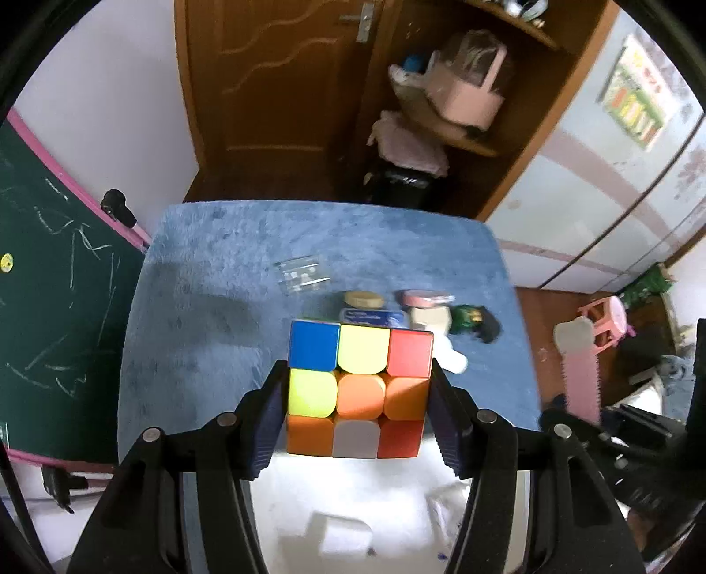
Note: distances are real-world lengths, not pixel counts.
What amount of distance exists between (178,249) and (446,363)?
42.9cm

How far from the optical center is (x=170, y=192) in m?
0.94

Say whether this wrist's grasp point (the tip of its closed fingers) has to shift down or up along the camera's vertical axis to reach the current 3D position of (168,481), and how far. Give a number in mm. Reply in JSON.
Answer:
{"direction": "down", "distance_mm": 18}

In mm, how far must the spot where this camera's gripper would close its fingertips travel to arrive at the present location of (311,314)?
230

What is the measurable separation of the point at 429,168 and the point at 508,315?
0.68m

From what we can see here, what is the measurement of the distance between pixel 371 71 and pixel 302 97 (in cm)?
31.0

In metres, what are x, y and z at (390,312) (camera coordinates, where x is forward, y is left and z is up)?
(0.341, -0.045, -0.022)

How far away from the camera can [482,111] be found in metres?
0.57

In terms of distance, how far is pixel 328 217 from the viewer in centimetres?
42.9

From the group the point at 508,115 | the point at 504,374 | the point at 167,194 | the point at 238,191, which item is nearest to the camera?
the point at 504,374

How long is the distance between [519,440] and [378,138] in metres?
1.06

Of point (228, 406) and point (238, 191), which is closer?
point (228, 406)

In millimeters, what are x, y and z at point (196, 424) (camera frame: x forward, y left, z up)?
(263, 193, -157)

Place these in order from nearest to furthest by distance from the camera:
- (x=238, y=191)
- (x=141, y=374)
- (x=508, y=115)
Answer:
(x=141, y=374)
(x=508, y=115)
(x=238, y=191)

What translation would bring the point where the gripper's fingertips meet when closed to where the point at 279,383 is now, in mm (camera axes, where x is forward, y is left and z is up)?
(-39, 27, 3)

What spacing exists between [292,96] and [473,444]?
125.7cm

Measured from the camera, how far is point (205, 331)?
0.32 meters

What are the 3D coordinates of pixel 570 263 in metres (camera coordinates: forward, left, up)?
(1.055, -1.103, 0.163)

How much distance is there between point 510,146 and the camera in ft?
1.87

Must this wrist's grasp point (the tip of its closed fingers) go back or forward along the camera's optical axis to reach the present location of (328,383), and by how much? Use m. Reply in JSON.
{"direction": "back", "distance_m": 0.033}

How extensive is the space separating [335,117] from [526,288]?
132.1 cm

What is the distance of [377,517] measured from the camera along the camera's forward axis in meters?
0.25

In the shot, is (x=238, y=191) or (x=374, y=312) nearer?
(x=374, y=312)

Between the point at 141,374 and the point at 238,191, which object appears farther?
the point at 238,191

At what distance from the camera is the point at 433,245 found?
17.41 inches

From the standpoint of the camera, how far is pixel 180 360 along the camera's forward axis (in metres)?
0.29

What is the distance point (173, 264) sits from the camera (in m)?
0.34
